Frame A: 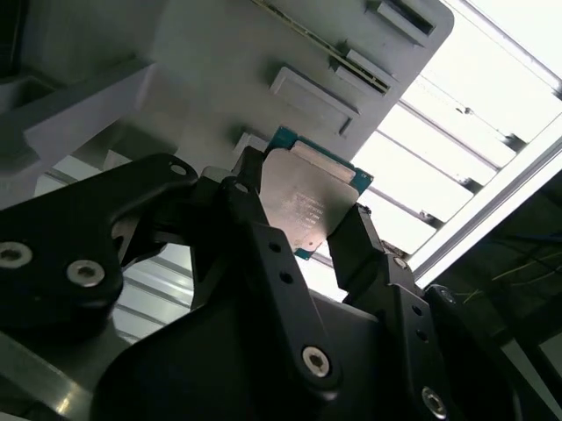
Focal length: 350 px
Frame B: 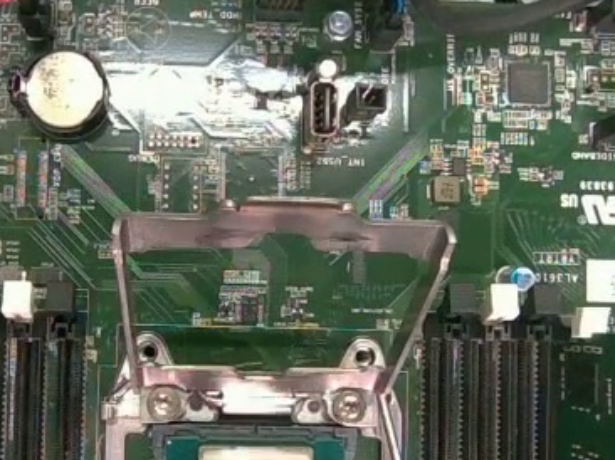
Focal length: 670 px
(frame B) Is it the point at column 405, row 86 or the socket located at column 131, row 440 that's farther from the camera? The point at column 405, row 86.
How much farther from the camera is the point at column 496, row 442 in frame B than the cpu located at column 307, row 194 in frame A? 32 mm.
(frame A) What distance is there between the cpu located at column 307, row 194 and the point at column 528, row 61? 183 mm.
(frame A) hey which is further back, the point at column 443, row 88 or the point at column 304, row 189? The point at column 443, row 88.
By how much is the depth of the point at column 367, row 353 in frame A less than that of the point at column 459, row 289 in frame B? 85 mm.
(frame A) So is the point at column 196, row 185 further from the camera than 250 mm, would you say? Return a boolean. False
